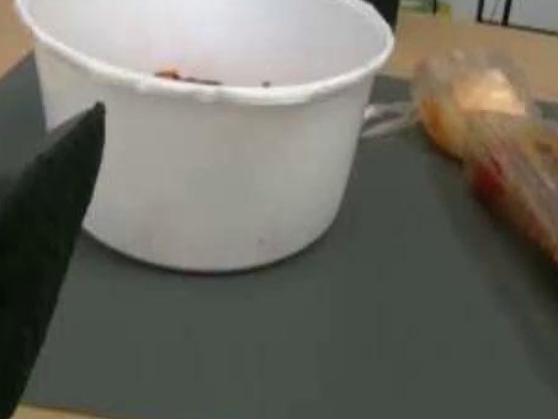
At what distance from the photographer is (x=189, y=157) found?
0.936 ft

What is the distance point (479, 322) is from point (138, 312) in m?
0.180

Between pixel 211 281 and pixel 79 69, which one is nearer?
pixel 79 69

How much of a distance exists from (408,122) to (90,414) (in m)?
0.326

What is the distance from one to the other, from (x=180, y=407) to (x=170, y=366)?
0.065 ft

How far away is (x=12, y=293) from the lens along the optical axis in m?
0.094

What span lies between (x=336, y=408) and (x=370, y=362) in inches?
1.22

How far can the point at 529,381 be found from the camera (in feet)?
0.966

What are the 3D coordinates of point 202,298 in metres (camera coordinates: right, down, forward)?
(-0.039, 0.034, 0.316)

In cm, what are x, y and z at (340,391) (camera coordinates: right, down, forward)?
(2.9, 6.2, 27.9)

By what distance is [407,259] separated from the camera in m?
0.362

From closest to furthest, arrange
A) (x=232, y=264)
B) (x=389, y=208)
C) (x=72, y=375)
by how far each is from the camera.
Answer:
(x=72, y=375) → (x=232, y=264) → (x=389, y=208)

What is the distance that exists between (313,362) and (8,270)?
212 mm

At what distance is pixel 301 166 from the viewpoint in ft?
1.019

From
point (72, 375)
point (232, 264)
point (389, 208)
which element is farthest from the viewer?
point (389, 208)

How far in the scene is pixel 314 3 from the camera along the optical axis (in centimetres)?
43.7

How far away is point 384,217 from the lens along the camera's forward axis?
0.393 m

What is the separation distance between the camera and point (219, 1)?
0.463m

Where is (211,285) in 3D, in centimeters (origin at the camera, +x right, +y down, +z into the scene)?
(-3.5, 2.9, 32.3)

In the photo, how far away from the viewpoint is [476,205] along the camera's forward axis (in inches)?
16.46

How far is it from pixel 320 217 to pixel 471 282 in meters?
0.093

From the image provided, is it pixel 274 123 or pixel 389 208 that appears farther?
pixel 389 208
